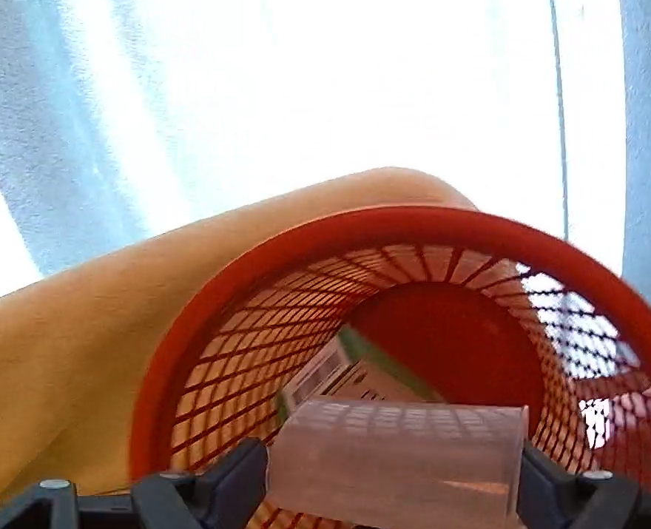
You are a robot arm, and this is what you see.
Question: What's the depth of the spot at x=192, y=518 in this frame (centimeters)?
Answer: 8.2 centimeters.

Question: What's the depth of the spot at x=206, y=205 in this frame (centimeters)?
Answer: 55.6 centimeters.

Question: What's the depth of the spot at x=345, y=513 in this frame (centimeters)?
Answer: 12.7 centimeters.

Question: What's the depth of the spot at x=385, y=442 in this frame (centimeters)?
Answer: 12.8 centimeters.

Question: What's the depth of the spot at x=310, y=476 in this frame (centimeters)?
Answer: 13.1 centimeters.

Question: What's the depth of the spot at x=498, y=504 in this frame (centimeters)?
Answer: 11.5 centimeters.

